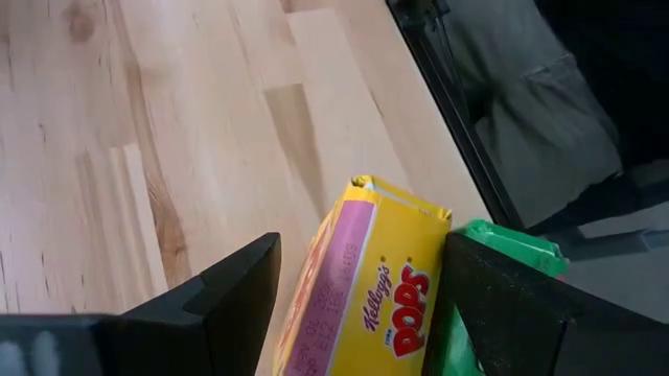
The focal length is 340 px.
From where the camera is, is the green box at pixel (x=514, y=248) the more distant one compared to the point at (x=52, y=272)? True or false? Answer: false
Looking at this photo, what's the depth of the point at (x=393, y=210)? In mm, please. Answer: 108
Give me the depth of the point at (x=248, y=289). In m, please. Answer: 0.08
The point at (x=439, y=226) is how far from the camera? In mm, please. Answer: 111
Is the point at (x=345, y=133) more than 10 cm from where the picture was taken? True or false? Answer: true
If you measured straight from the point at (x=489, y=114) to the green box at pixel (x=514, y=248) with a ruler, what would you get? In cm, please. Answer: 52
